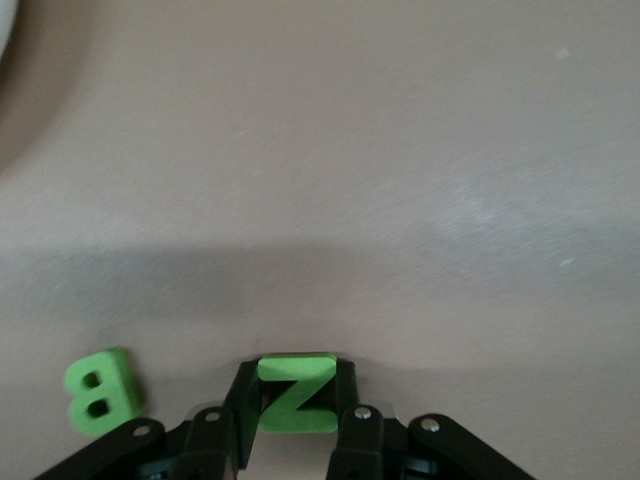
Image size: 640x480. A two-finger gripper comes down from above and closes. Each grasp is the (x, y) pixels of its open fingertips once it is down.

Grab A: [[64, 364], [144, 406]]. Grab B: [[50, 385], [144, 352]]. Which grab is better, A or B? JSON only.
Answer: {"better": "B", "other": "slips"}

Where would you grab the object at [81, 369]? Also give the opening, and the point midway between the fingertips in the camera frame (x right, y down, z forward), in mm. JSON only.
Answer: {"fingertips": [[50, 408], [154, 369]], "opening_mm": 48, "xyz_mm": [-92, 62, 161]}

